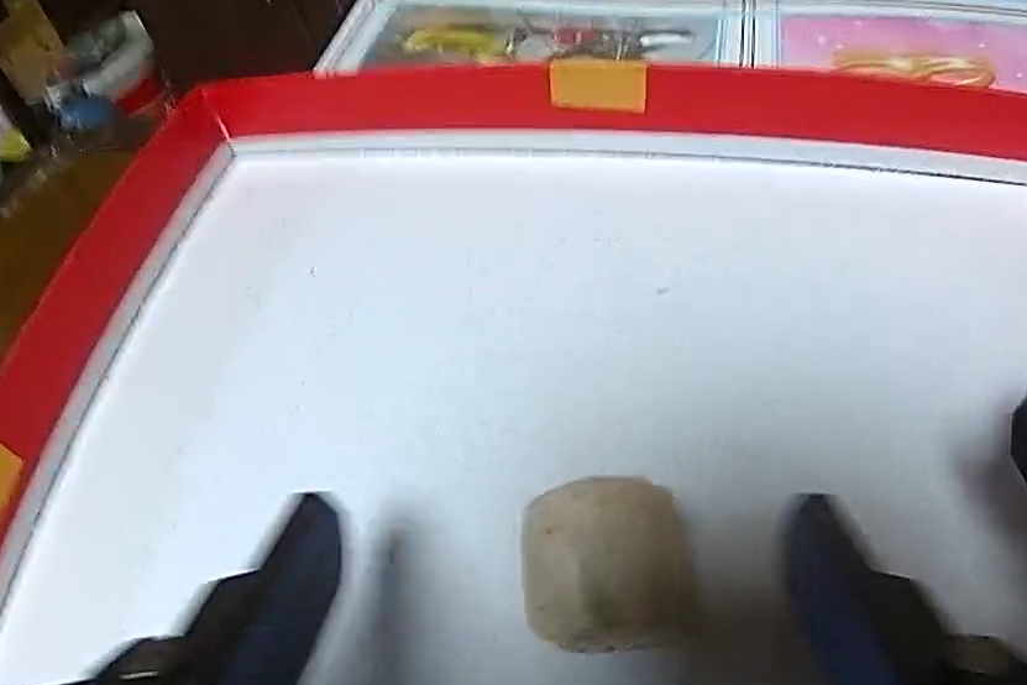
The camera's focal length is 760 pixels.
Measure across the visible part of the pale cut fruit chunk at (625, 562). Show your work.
Actual span ≈ 2.6 cm
Edge pixels: (522, 570), (692, 557)
Span in pixels = √((692 − 522)² + (570 − 557)²) = 170 px
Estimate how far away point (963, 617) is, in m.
0.111
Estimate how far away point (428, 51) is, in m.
0.248
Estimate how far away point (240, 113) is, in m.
0.210
